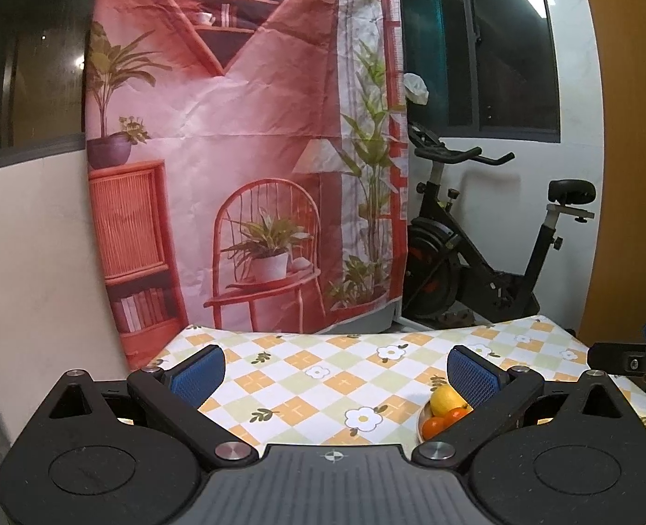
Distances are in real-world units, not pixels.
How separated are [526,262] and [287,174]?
117.3 cm

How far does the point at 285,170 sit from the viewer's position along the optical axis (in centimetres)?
108.2

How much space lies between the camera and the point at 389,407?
496 millimetres

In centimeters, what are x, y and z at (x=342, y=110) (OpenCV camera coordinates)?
(6.8, -55.2, 117.9)

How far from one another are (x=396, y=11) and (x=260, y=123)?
2.941 ft

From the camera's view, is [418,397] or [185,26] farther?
[185,26]

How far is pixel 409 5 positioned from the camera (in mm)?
1745

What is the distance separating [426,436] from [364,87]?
1223 millimetres

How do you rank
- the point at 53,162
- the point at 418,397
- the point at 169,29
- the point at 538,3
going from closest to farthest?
1. the point at 418,397
2. the point at 169,29
3. the point at 53,162
4. the point at 538,3

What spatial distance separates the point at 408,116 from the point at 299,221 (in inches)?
46.34

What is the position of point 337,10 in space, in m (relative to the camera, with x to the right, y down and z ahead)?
(0.045, -0.941, 1.047)

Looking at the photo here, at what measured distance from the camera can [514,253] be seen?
4.900 feet

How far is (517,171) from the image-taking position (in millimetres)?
1409

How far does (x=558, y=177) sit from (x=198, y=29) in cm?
150.9

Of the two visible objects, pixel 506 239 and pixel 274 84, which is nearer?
pixel 274 84

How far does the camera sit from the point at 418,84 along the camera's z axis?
5.700 feet

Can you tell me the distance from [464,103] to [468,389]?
1935 millimetres

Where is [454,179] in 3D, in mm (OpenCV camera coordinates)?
(687, -438, 1692)

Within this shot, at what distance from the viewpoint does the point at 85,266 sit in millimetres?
971

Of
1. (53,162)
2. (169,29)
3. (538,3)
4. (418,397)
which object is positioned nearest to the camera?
(418,397)

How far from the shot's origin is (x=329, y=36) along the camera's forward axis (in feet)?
3.482

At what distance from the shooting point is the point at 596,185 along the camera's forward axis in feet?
3.664
